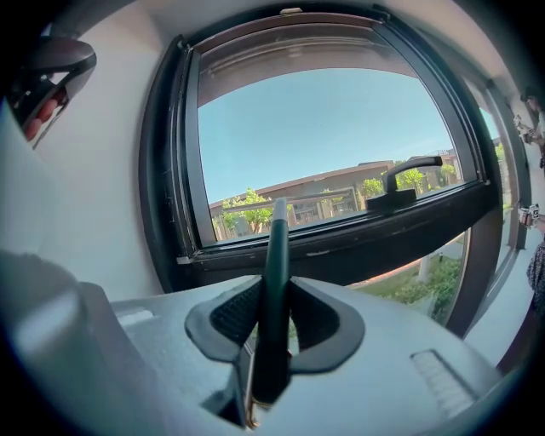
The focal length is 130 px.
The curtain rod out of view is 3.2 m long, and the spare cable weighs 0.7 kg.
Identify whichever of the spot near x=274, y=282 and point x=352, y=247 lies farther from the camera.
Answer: Point x=352, y=247
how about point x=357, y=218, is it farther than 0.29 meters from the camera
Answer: No
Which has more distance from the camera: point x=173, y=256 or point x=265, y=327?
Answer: Point x=173, y=256
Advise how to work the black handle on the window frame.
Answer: Grip the lever and turn it gently.
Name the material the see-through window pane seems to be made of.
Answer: Glass
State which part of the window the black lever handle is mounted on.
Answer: On the lower part of the dark frame.
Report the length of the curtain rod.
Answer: The curtain rod is 3.2 m long.
